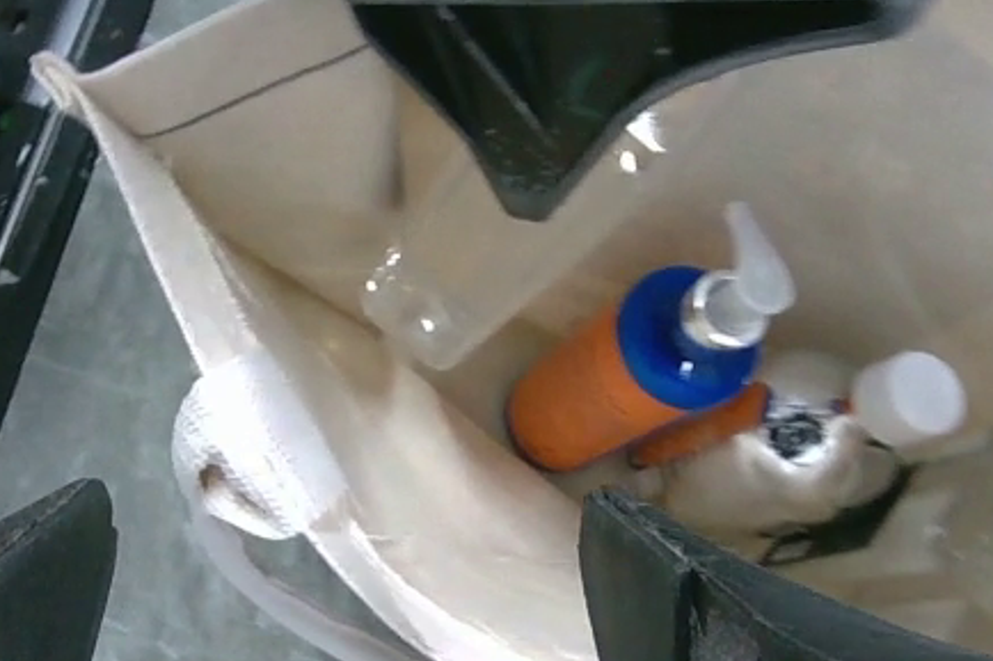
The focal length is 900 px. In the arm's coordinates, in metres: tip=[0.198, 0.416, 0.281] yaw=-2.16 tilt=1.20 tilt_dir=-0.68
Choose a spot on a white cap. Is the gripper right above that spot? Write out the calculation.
White cap: pixel (909, 399)
Going straight down, the gripper lands at: (326, 527)
Offset right in the image ≈ 0.210 m
Offset up in the image ≈ 0.061 m
Image right, in the arm's axes = (cos(yaw), sin(yaw)) = (cos(-2.16), sin(-2.16)) = (-0.556, -0.831)
Image up, in the arm's axes = (-sin(yaw), cos(yaw)) = (0.831, -0.556)
Move = offset right × image right + offset up × image up = 0.210 × (-0.556, -0.831) + 0.061 × (0.831, -0.556) = (-0.066, -0.208) m
New position = tip + move = (0.198, 0.416) + (-0.066, -0.208) = (0.132, 0.208) m
Distance to move = √((-0.066)² + (-0.208)²) = 0.218 m
Lined up (within 0.02 m)? 0.218 ≥ 0.02, so no
